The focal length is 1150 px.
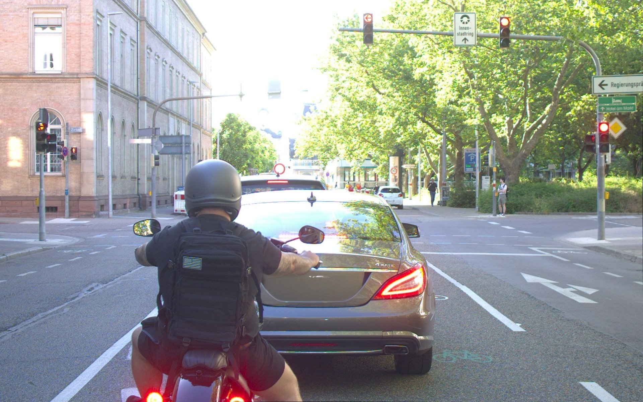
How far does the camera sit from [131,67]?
181 feet

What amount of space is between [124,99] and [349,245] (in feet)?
152

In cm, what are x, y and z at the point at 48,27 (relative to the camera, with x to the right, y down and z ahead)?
(-1151, -714, 4874)

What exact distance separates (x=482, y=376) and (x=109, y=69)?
143 ft

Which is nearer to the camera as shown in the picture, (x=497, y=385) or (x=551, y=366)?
(x=497, y=385)

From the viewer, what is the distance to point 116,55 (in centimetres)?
5145

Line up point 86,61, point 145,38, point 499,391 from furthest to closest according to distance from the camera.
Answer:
point 145,38
point 86,61
point 499,391

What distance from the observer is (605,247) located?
27.0 meters

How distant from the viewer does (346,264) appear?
26.0 ft

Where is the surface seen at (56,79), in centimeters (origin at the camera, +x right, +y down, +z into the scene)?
(-1105, -491, 4830)

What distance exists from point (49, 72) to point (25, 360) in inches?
1571

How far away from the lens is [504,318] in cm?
1293

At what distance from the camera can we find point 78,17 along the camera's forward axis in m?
48.3

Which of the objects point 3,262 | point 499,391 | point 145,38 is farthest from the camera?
point 145,38

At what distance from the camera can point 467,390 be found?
843 cm

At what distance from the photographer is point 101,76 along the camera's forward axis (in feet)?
158

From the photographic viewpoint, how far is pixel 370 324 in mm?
7894

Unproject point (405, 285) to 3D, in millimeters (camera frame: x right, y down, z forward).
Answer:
(603, 621, 8053)

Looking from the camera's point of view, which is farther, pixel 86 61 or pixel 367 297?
pixel 86 61

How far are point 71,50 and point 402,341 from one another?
141 ft

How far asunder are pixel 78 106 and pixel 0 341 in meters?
38.0

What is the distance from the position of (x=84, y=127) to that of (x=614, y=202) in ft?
75.7

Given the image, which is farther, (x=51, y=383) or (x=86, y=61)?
(x=86, y=61)
